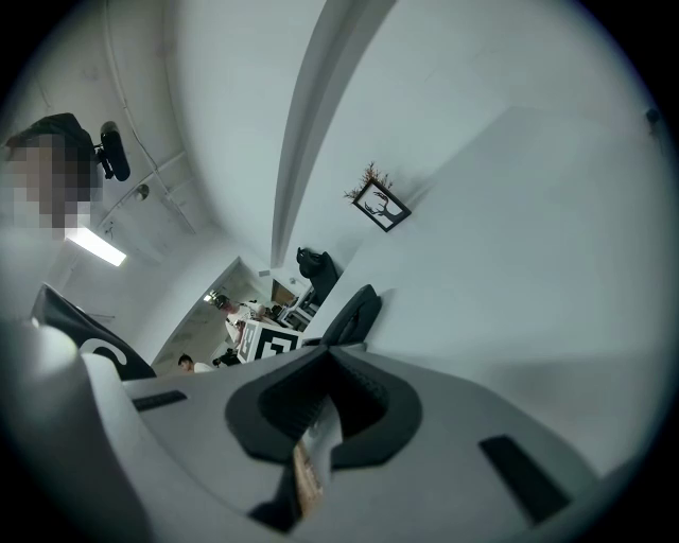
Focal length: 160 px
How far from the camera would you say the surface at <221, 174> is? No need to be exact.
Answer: 46 inches.
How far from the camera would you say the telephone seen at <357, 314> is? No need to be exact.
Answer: 12 inches.
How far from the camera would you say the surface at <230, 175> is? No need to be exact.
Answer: 44 inches.
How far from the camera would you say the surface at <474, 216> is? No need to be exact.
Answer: 9 inches.
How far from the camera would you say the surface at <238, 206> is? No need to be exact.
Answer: 58 inches.
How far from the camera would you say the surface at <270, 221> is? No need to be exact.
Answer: 53 inches.
